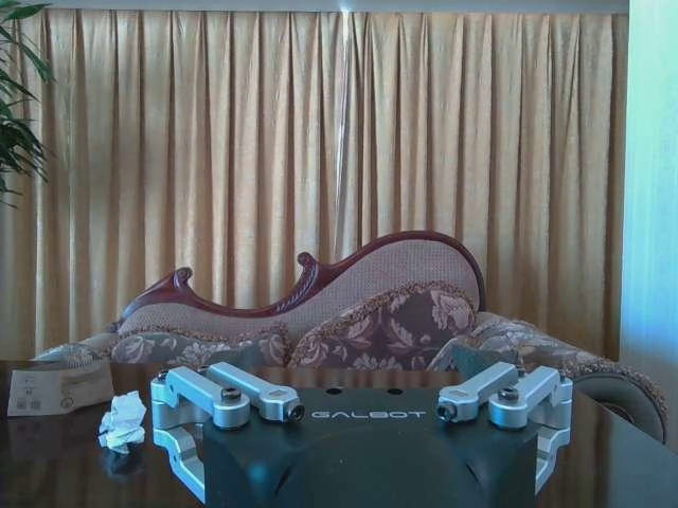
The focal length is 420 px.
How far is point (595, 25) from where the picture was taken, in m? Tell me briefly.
I'd say 2.37 meters.
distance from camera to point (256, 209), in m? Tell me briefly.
Looks like 2.38 meters.
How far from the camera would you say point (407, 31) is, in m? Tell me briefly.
Depth: 2.38 meters.
